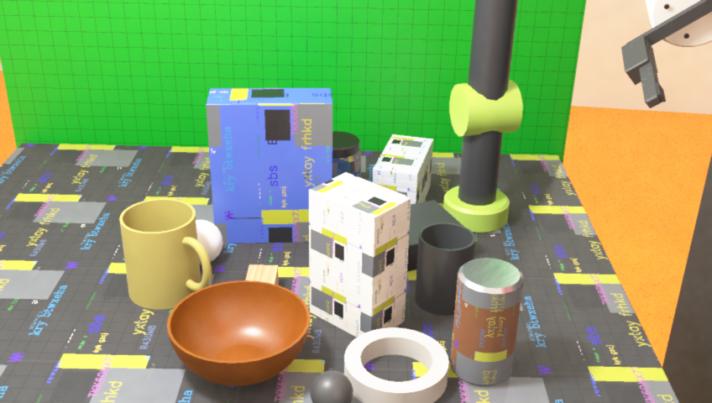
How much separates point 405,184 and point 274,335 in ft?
1.090

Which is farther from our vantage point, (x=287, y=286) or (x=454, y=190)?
(x=454, y=190)

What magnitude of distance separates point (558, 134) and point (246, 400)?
780mm

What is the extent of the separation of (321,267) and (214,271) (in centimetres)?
18.6

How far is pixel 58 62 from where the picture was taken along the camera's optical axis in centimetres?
136.1

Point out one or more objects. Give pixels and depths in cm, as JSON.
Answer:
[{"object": "can", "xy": [485, 321], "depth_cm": 83.9}]

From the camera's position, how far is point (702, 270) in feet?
4.773

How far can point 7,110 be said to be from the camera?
324.4 cm

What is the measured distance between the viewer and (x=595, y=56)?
10.840 ft

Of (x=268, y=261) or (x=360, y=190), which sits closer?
(x=360, y=190)

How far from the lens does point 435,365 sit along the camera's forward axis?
2.859 feet

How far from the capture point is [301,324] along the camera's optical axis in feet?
2.979

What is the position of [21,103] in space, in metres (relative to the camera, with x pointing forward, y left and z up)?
(1.394, 0.556, 0.162)

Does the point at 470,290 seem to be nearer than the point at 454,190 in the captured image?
Yes

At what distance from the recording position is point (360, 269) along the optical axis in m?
0.908

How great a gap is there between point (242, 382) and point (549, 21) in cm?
78.8

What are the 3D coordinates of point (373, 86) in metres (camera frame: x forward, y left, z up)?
(1.372, -0.028, 0.187)

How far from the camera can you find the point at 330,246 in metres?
0.929
